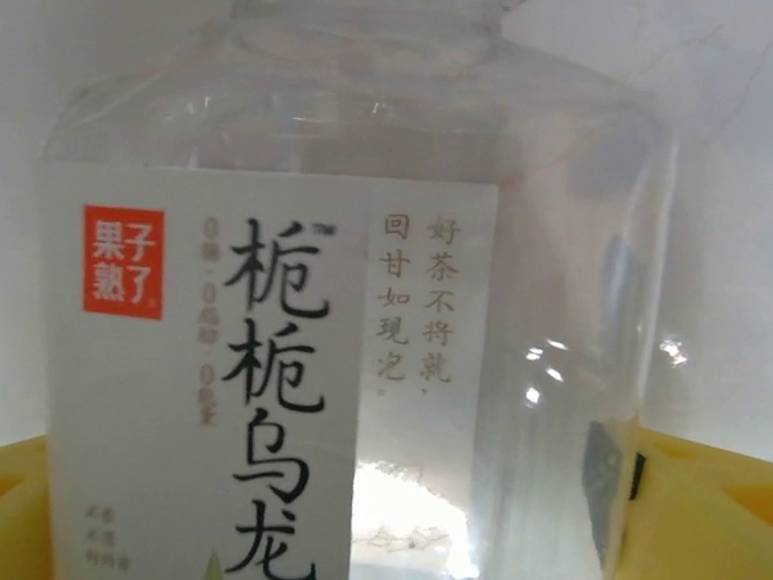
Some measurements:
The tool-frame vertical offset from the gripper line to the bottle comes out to 51 millimeters up.
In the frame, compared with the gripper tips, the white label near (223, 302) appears higher.
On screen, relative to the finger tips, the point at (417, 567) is lower.
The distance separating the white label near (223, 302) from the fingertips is 53 millimeters.
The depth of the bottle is 52 millimeters.
